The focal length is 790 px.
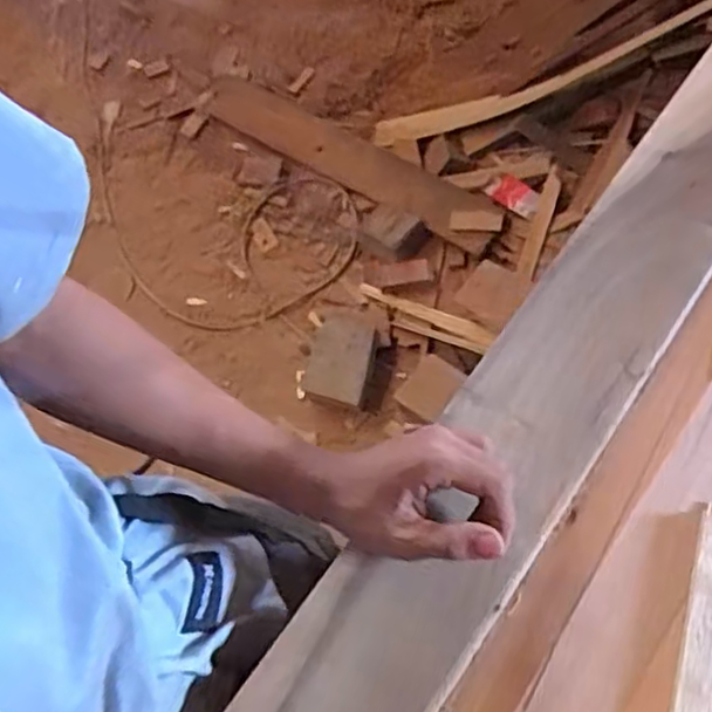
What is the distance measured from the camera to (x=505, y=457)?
0.516 m

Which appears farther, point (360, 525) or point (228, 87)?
point (228, 87)

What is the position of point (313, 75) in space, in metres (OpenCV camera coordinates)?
(-0.106, -0.704, 1.983)

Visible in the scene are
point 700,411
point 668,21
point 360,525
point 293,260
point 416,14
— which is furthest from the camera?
point 416,14

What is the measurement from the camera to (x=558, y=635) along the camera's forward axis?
485mm

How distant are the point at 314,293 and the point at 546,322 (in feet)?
3.891

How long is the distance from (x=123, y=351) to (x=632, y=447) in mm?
337

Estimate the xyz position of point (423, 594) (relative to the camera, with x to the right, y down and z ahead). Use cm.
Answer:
(4.1, 14.3, 47.9)

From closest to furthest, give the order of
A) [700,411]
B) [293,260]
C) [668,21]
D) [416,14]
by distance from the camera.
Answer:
[700,411]
[668,21]
[293,260]
[416,14]

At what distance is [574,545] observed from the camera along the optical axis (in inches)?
20.06

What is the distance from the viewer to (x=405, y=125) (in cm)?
179.2

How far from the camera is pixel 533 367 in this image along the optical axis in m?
0.543

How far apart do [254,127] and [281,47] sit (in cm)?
29.3

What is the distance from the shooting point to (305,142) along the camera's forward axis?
6.132ft

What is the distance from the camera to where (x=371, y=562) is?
0.492 meters

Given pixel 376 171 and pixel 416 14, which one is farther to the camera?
pixel 416 14

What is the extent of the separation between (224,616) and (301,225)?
1.371 m

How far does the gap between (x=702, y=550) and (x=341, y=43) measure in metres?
1.814

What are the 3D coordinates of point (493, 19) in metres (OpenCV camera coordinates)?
(0.326, -0.797, 1.837)

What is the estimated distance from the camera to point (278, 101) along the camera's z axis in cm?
192.8

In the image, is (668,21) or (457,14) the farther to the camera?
(457,14)

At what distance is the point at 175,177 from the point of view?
1.898 meters

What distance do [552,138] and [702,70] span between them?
1063 mm
